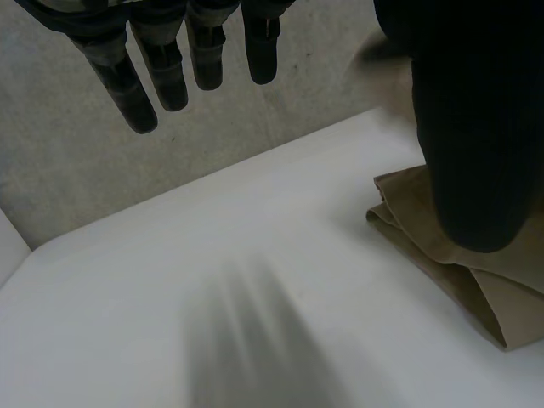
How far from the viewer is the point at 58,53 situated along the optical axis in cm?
60.9

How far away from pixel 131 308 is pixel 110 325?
26mm

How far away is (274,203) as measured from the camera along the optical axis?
0.488m

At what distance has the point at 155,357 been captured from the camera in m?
0.278

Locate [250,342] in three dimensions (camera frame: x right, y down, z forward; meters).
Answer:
(-0.018, 0.106, 0.261)

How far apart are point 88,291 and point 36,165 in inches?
14.98

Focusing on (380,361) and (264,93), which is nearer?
(380,361)

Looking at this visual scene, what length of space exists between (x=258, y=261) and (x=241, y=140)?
45.2 cm

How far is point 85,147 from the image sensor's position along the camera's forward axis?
669 millimetres

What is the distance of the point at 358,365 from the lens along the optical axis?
21.8 centimetres

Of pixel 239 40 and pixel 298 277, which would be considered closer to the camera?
pixel 298 277

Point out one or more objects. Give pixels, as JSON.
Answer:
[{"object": "shorts", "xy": [476, 280]}]

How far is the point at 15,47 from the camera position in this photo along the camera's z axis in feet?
1.932

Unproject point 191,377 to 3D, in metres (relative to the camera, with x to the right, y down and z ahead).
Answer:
(-0.061, 0.128, 0.247)

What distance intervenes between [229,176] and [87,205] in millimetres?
311

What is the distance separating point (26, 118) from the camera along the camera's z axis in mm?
625

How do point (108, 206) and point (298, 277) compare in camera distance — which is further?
point (108, 206)

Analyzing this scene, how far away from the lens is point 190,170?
0.744 meters
